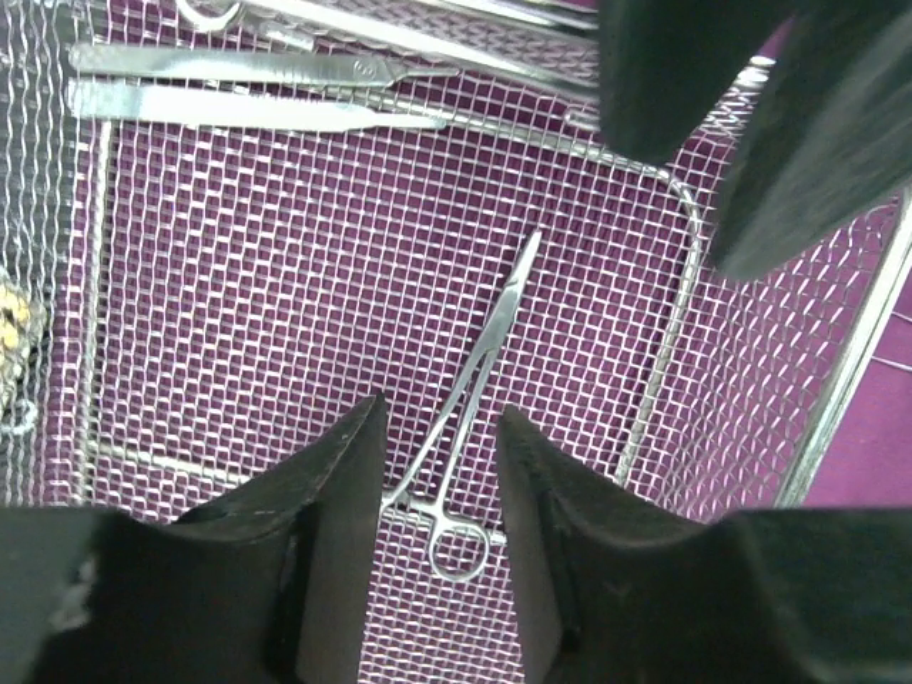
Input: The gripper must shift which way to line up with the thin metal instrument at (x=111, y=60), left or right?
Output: Confirmed: left.
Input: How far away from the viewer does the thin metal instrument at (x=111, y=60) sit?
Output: 7.2 inches or so.
